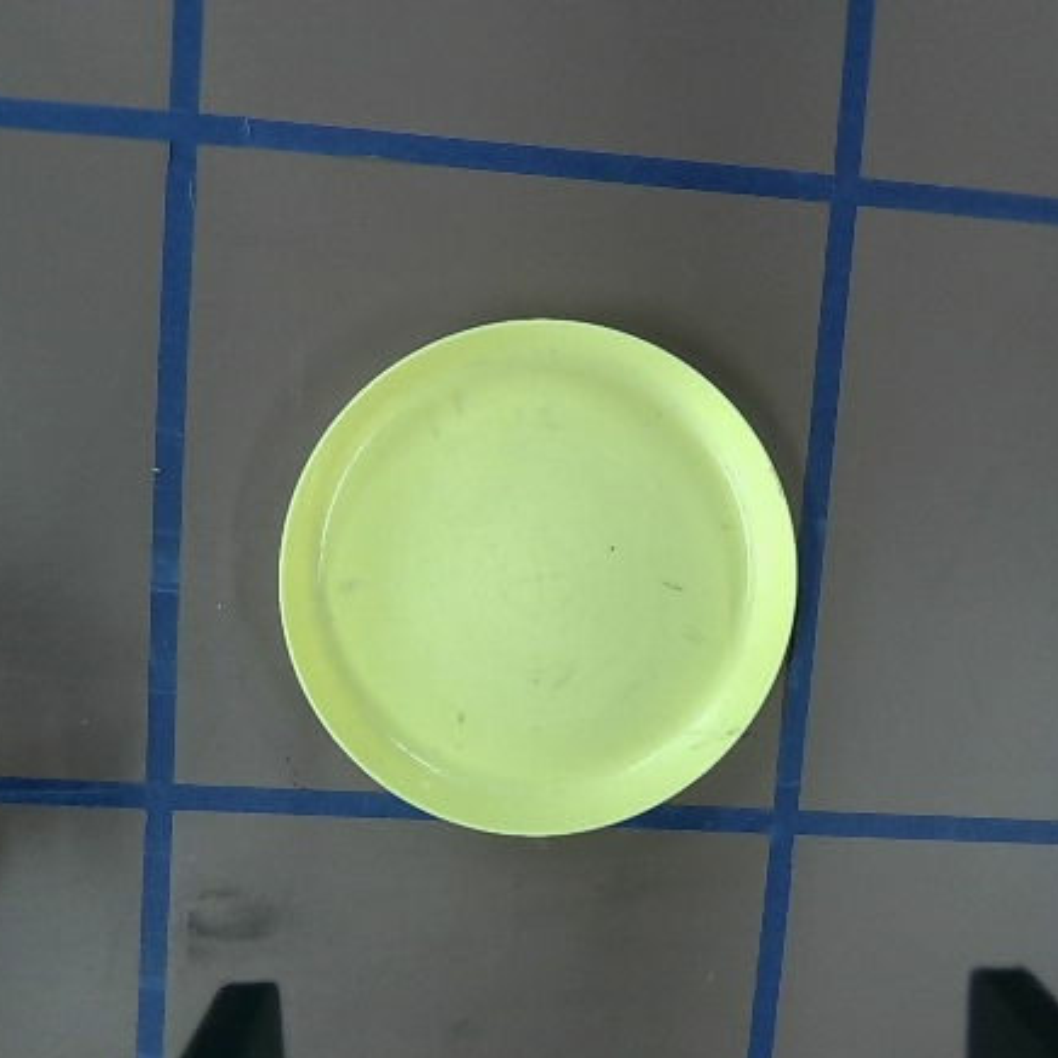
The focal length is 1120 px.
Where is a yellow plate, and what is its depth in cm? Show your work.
Pixel: (539, 552)
Endpoints: (280, 577), (794, 577)
Span in the image = 794 - 280 = 514 px
Actual span ≈ 18.6 cm
Distance from the camera = focal length · actual span / span in the image = 1120 · 18.6 / 514 = 40.5 cm
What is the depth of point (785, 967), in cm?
44.7
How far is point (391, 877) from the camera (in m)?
0.43
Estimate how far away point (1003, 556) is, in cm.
43.2
